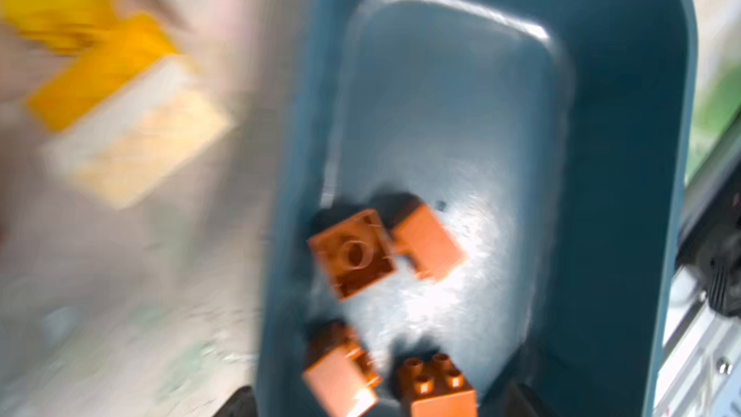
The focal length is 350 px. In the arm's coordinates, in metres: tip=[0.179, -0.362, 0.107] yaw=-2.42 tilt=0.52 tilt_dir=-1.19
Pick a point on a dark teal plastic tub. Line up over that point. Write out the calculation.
Dark teal plastic tub: pixel (494, 83)
Spot straight below the gripper: (344, 300)
Error right in the image ≈ 0.084 m
Error up in the image ≈ 0.111 m
Image right, in the arm's axes = (cos(yaw), sin(yaw)) = (cos(-2.42), sin(-2.42)) = (-0.751, -0.661)
Image up, in the arm's axes = (-sin(yaw), cos(yaw)) = (0.661, -0.751)
Move = error right × image right + error up × image up = 0.084 × (-0.751, -0.661) + 0.111 × (0.661, -0.751) = (0.010, -0.139) m
Target = tip + move = (0.179, -0.362) + (0.010, -0.139) = (0.189, -0.501) m
Distance to move = √(0.010² + (-0.139)²) = 0.139 m
Already lined up (within 0.02 m)? 0.139 ≥ 0.02, so no
